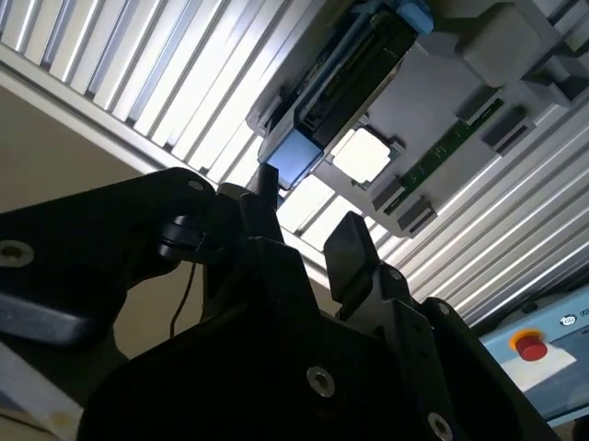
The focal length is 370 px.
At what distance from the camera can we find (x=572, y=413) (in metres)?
0.493

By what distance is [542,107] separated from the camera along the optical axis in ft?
1.049

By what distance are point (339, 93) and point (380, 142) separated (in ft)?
0.518

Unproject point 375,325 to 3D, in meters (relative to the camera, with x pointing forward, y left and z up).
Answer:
(0.097, -0.022, -0.028)

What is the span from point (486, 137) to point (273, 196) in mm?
280

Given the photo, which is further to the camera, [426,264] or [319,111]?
[426,264]

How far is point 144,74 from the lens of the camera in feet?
1.040

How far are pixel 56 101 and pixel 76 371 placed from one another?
35.4cm

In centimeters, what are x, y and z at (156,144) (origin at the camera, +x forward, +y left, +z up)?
(34.9, 13.2, 7.2)

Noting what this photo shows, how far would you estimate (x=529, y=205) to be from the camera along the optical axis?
0.376 metres

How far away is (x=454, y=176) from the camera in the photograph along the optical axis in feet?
1.159

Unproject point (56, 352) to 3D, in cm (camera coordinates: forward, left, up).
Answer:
(6.2, 4.1, -2.3)

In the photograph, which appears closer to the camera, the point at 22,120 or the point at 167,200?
the point at 167,200

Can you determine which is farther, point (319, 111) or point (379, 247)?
point (379, 247)

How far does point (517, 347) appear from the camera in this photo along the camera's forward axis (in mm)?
409

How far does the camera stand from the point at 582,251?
1.321ft

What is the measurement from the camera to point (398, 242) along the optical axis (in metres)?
0.400

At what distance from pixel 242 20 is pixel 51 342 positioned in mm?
298

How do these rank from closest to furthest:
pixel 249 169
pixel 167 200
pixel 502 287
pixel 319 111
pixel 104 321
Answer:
pixel 104 321
pixel 167 200
pixel 319 111
pixel 249 169
pixel 502 287

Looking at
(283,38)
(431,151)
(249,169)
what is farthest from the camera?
(249,169)

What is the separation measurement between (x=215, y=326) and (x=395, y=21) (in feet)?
0.497

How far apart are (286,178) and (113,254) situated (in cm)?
12.7

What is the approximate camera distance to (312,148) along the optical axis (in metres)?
0.185
